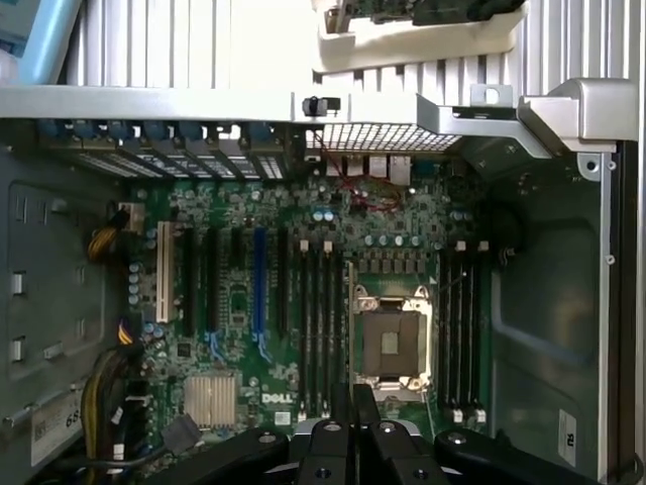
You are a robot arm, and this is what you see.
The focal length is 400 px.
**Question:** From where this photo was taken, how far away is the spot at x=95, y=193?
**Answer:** 306 millimetres from the camera.

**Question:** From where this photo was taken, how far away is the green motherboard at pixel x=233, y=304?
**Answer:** 353 millimetres from the camera.

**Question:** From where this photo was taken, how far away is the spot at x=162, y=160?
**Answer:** 281 millimetres from the camera.

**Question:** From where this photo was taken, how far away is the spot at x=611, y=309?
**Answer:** 208 millimetres from the camera.

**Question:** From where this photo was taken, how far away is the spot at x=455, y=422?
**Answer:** 351 millimetres from the camera.

